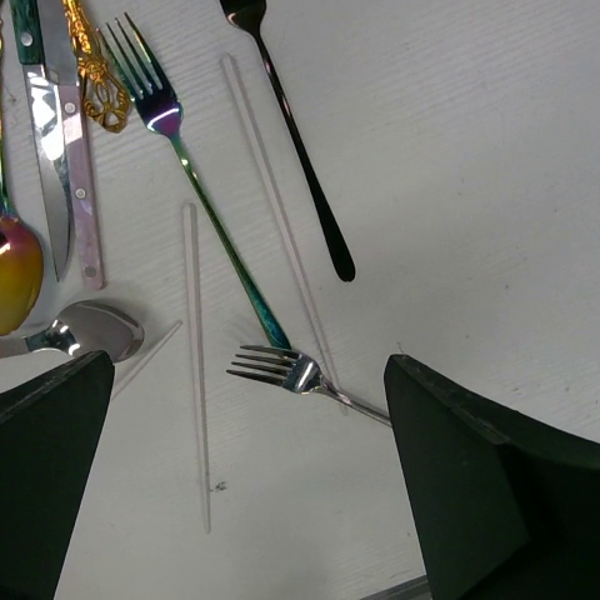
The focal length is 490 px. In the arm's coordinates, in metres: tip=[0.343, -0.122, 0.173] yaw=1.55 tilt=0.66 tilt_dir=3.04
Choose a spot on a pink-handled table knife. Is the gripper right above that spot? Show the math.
Pink-handled table knife: at (80, 168)
Spot straight below the gripper: (241, 278)
Offset right in the image ≈ -0.091 m
Offset up in the image ≈ 0.065 m
Image right, in the arm's axes = (cos(yaw), sin(yaw)) = (cos(1.55), sin(1.55)) = (0.021, 1.000)
Image up, in the arm's axes = (-sin(yaw), cos(yaw)) = (-1.000, 0.021)
Move = offset right * image right + offset up * image up = -0.091 * (0.021, 1.000) + 0.065 * (-1.000, 0.021) = (-0.067, -0.090) m
New position = tip + move = (0.343, -0.122) + (-0.067, -0.090) = (0.276, -0.212) m
Length of the move = sqrt((-0.067)^2 + (-0.090)^2) = 0.112 m
Lined up (within 0.02 m)? 0.112 >= 0.02, so no
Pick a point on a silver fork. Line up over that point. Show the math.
Silver fork: at (289, 368)
Spot straight below the gripper: (241, 278)
Offset right in the image ≈ 0.030 m
Offset up in the image ≈ -0.059 m
Image right, in the arm's axes = (cos(yaw), sin(yaw)) = (cos(1.55), sin(1.55)) = (0.021, 1.000)
Image up, in the arm's axes = (-sin(yaw), cos(yaw)) = (-1.000, 0.021)
Move = offset right * image right + offset up * image up = 0.030 * (0.021, 1.000) + (-0.059) * (-1.000, 0.021) = (0.060, 0.029) m
New position = tip + move = (0.343, -0.122) + (0.060, 0.029) = (0.403, -0.093) m
Length of the move = sqrt(0.060^2 + 0.029^2) = 0.067 m
Lined up already (within 0.02 m)? 0.067 >= 0.02, so no
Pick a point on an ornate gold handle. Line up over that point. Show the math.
Ornate gold handle: at (93, 69)
Spot straight below the gripper: (241, 278)
Offset right in the image ≈ -0.079 m
Offset up in the image ≈ 0.117 m
Image right, in the arm's axes = (cos(yaw), sin(yaw)) = (cos(1.55), sin(1.55)) = (0.021, 1.000)
Image up, in the arm's axes = (-sin(yaw), cos(yaw)) = (-1.000, 0.021)
Move = offset right * image right + offset up * image up = -0.079 * (0.021, 1.000) + 0.117 * (-1.000, 0.021) = (-0.119, -0.077) m
New position = tip + move = (0.343, -0.122) + (-0.119, -0.077) = (0.224, -0.199) m
Length of the move = sqrt((-0.119)^2 + (-0.077)^2) = 0.142 m
Lined up already (within 0.02 m)? 0.142 >= 0.02, so no
